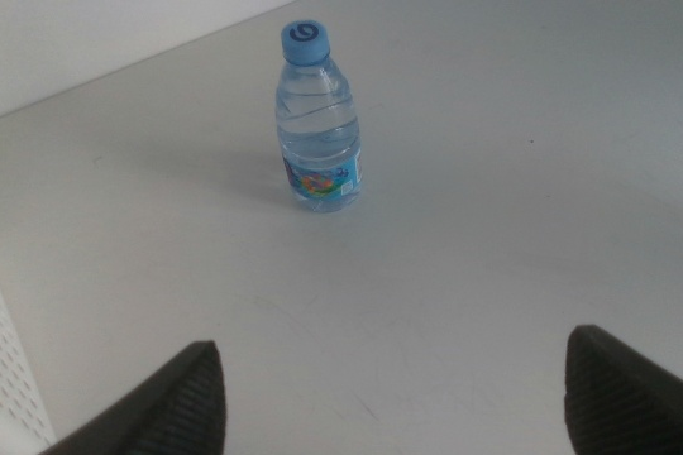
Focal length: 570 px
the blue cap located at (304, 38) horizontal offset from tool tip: 5.5 cm left
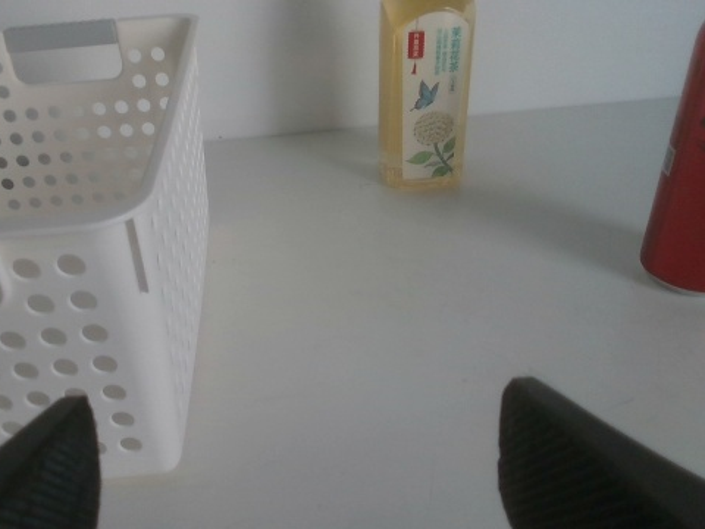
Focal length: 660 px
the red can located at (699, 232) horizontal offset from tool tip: 21.3 cm right
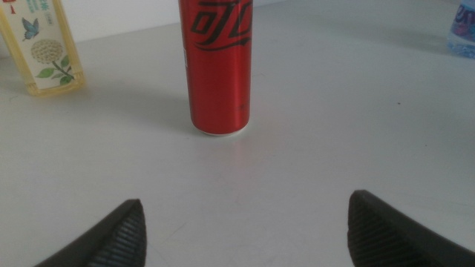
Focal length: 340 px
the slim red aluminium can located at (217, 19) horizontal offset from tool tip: 1.8 cm left
